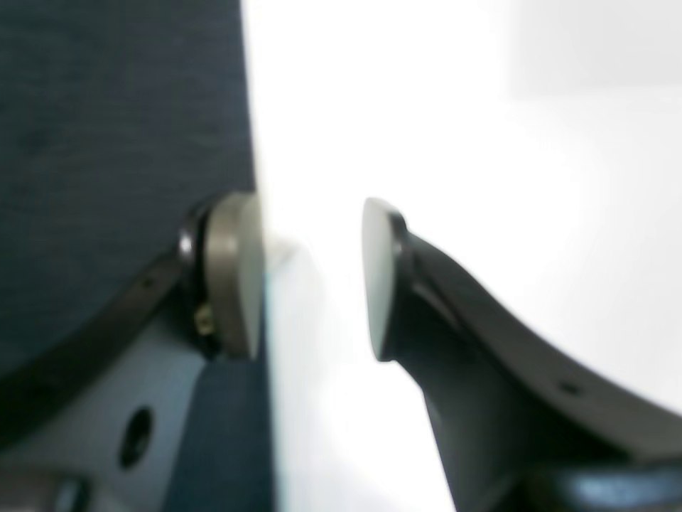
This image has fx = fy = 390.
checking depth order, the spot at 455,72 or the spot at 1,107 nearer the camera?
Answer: spot at 1,107
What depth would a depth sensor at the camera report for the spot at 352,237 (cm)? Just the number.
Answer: 14
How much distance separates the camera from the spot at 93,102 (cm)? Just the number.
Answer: 12
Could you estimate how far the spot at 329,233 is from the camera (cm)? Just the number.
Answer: 14
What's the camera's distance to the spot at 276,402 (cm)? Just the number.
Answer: 13
